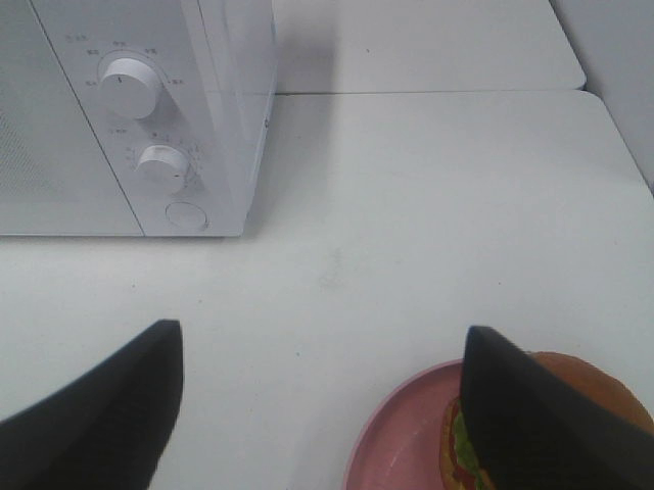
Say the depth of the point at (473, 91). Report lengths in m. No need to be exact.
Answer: Around 0.62 m.
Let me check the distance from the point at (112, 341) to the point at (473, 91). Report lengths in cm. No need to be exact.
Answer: I get 48 cm.
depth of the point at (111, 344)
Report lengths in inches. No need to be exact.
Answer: Somewhere near 17 in.
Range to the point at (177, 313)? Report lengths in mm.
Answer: Its depth is about 438 mm.
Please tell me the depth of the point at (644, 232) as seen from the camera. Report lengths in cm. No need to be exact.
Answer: The point at (644, 232) sits about 47 cm away.
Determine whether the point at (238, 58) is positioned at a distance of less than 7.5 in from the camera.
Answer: nope
